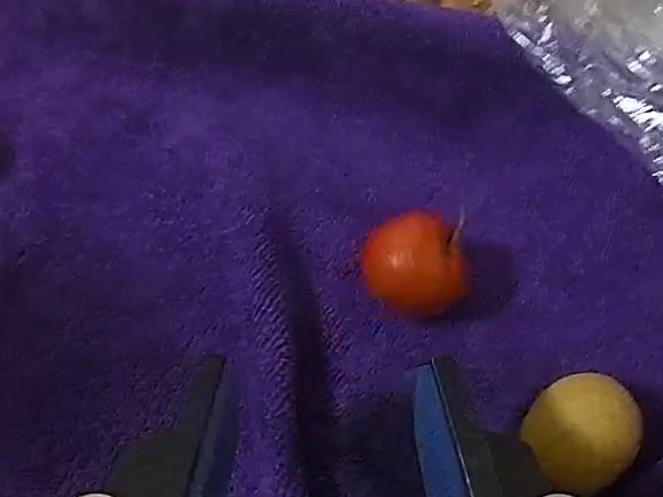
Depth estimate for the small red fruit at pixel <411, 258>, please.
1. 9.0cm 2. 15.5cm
2.

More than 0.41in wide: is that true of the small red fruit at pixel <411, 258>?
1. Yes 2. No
1.

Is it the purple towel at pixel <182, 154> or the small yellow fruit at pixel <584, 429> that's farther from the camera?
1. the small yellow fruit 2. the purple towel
2.

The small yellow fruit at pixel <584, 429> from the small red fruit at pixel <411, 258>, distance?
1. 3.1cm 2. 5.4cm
2.

